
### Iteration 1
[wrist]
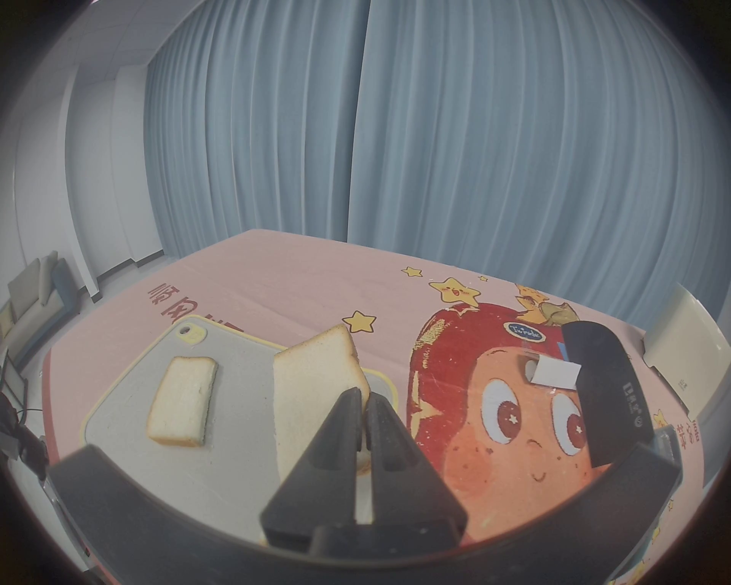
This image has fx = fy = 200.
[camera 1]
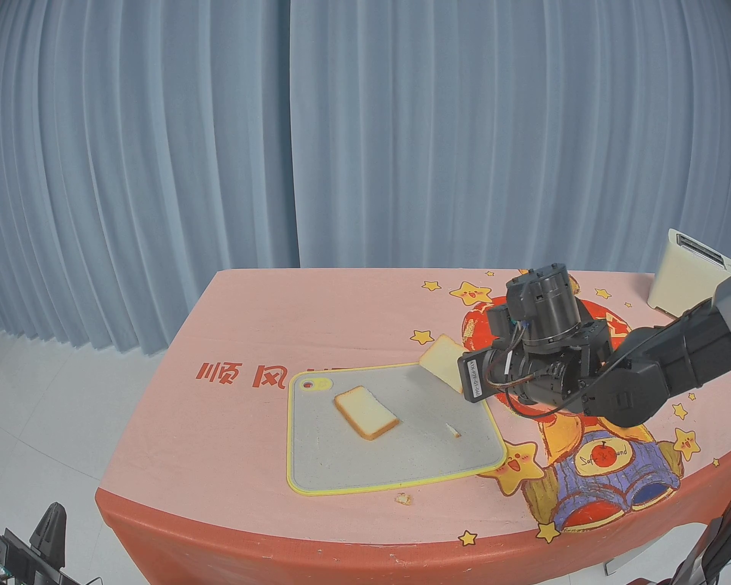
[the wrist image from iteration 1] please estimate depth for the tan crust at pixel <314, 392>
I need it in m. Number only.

0.095


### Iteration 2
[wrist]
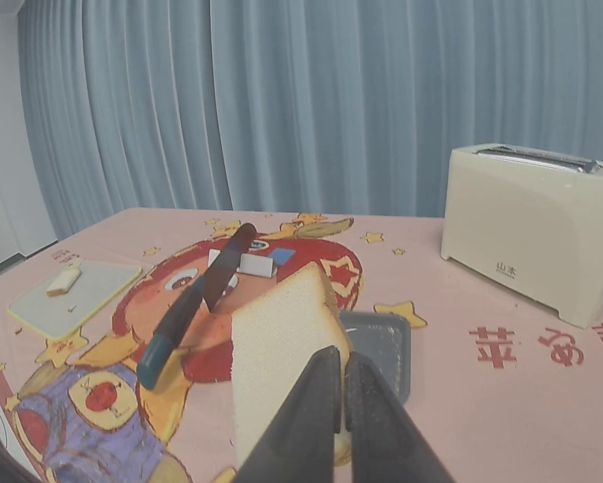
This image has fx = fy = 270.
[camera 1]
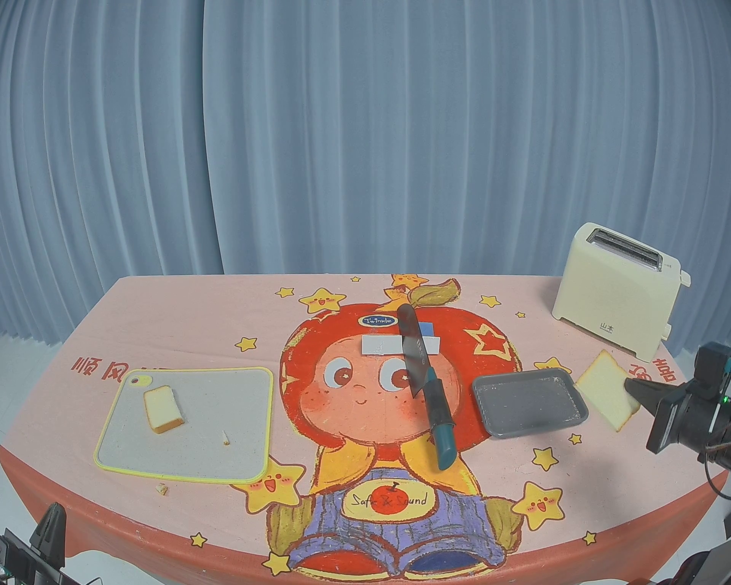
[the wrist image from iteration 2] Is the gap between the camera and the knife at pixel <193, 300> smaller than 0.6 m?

Yes

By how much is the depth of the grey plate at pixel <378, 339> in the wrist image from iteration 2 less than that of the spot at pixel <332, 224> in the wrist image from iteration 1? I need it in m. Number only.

0.665

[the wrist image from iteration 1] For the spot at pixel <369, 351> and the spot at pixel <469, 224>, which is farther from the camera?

spot at pixel <469, 224>

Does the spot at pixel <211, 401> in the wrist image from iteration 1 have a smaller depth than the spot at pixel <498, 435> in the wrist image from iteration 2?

Yes

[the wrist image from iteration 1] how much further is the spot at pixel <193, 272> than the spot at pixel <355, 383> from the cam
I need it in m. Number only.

0.193

